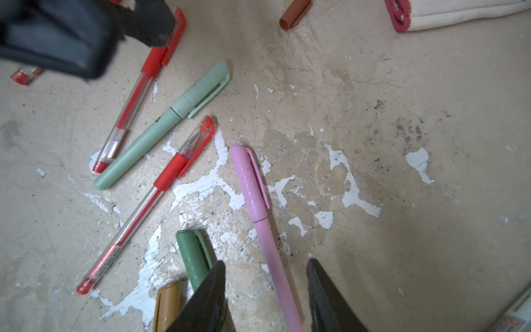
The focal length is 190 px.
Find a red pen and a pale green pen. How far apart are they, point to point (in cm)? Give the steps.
Red pen: pixel (198, 140), depth: about 15.1 cm
Pale green pen: pixel (211, 83), depth: about 15.5 cm
Offset across the image: about 4.5 cm
Depth offset = 15.5 - 15.1 = 0.4 cm
Straight-line distance = sqrt(offset across the image^2 + depth offset^2) = sqrt(4.5^2 + 0.4^2) = 4.5 cm
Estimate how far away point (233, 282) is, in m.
0.142
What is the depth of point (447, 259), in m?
0.152
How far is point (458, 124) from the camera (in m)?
0.171
